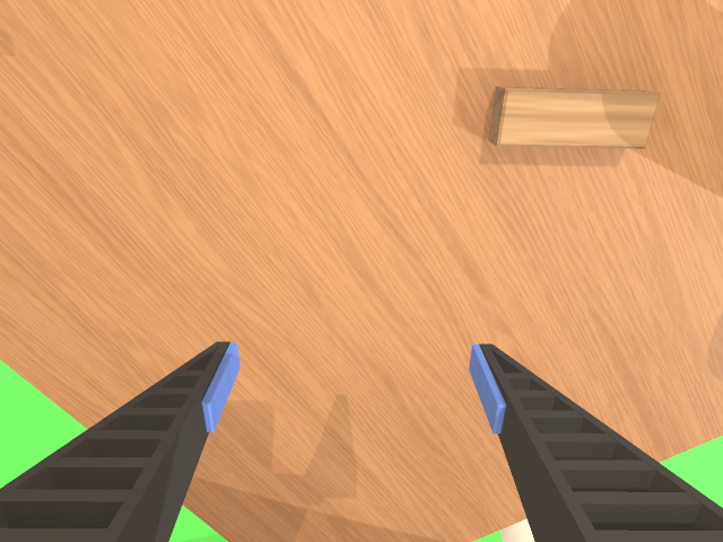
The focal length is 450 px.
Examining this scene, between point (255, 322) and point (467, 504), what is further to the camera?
point (467, 504)

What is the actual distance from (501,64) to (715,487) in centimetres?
185.6

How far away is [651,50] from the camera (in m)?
0.223

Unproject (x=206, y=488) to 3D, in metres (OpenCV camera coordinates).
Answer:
(-0.120, 0.168, 0.345)

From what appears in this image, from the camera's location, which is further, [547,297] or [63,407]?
[63,407]

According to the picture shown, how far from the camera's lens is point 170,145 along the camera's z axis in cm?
23.5

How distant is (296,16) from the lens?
211 millimetres

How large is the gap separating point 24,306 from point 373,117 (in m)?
0.238

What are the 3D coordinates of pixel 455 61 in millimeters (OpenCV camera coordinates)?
(47, -104, 222)

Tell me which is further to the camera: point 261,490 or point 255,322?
point 261,490

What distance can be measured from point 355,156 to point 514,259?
0.114 metres

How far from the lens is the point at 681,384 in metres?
0.315

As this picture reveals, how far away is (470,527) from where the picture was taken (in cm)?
37.5

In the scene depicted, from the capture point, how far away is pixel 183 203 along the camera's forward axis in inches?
9.78

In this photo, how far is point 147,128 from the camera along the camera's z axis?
0.757 feet

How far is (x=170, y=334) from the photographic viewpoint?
285mm

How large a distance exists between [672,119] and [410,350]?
0.197 m
